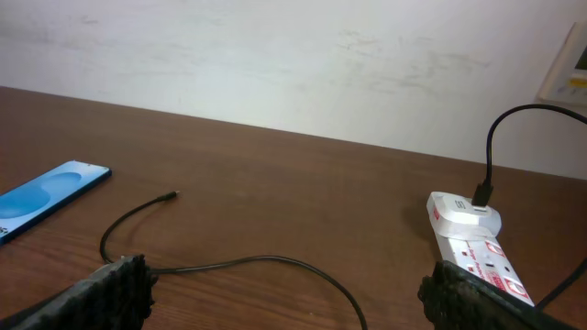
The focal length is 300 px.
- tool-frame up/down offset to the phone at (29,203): Down: 0.118 metres
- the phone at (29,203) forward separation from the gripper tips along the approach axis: 0.227 metres
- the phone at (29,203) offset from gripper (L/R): Left: 0.314 metres
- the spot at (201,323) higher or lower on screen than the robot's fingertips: Lower
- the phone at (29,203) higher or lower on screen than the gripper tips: Higher
